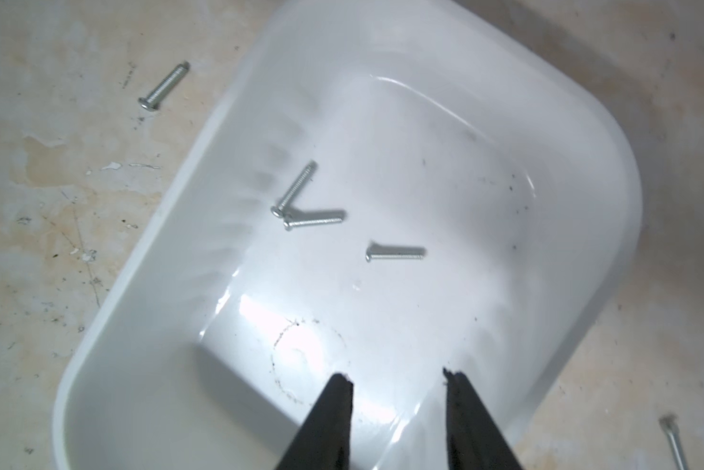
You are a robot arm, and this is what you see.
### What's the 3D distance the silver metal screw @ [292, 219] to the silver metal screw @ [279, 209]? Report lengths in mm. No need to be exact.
The distance of the silver metal screw @ [292, 219] from the silver metal screw @ [279, 209] is about 10 mm.

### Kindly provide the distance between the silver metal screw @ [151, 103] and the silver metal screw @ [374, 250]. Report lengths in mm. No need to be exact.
The straight-line distance between the silver metal screw @ [151, 103] and the silver metal screw @ [374, 250] is 163 mm.

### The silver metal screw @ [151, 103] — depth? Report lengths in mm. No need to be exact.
Relative to the camera, the silver metal screw @ [151, 103] sits at a depth of 199 mm.

